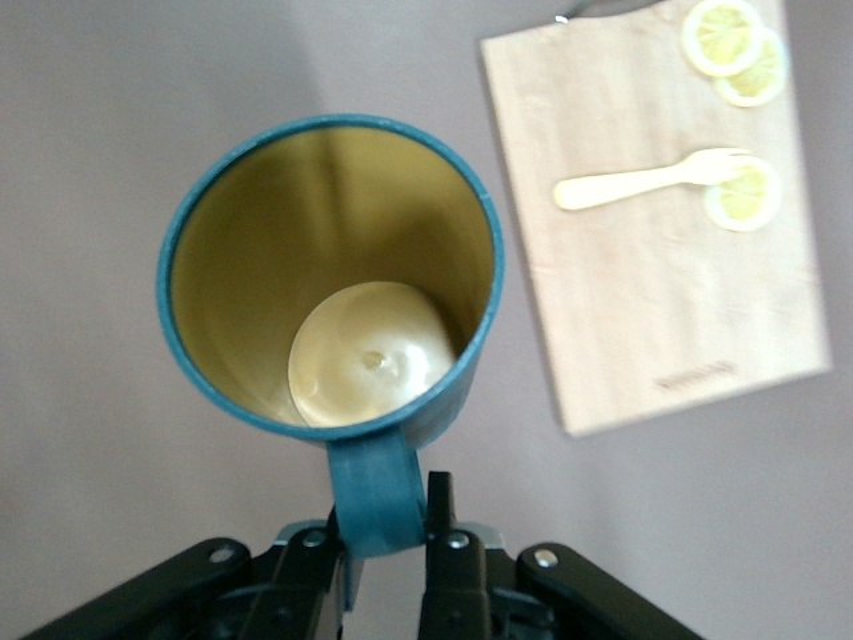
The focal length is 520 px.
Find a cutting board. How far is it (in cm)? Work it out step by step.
Position in the image: (671, 312)
Endpoints: (523, 238), (805, 179)
Size in pixels = √((805 - 523)² + (238 - 179)²) = 288 px
Actual size ≈ 24.7 cm
Depth = focal length · actual size / size in pixels = 520 · 24.7 / 288 = 44.6 cm
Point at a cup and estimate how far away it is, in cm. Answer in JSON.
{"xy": [329, 270], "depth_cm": 19.8}
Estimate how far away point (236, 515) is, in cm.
45.6
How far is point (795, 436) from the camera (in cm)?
47.5
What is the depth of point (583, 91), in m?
0.407
